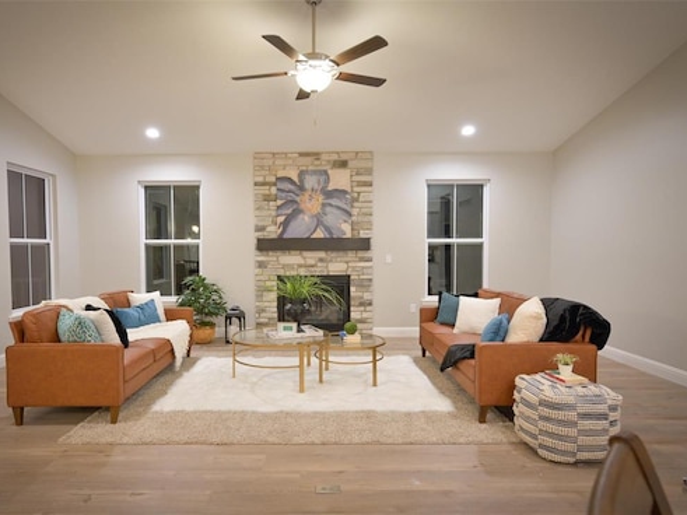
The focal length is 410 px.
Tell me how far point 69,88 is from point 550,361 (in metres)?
5.28

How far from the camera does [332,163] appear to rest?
5.99 meters

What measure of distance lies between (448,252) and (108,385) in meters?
4.89

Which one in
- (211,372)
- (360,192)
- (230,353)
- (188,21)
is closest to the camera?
(188,21)

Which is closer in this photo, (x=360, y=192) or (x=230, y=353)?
(x=230, y=353)

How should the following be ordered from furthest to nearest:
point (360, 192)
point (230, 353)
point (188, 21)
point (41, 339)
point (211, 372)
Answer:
point (360, 192) > point (230, 353) > point (211, 372) > point (188, 21) > point (41, 339)

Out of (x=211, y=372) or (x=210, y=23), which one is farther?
(x=211, y=372)

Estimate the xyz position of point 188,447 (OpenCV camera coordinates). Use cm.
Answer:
(-102, 124, 263)

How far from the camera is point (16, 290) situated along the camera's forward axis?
4669mm

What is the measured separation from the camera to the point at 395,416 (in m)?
3.18

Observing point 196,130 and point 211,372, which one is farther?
point 196,130

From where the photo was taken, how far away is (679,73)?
414cm

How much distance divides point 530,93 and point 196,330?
5011 mm

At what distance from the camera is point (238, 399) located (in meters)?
3.43

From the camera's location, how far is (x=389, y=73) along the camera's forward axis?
433 cm

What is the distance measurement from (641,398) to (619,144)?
2.83 metres

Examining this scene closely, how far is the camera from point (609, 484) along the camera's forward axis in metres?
0.76

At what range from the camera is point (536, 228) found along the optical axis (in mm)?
6317

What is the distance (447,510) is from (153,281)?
5.32 metres

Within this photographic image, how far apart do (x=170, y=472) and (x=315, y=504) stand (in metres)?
0.90

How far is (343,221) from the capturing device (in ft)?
19.7

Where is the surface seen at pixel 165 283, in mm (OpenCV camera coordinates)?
(-2731, 397, 6100)

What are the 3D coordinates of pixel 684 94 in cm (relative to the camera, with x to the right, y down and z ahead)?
(316, -152, 411)
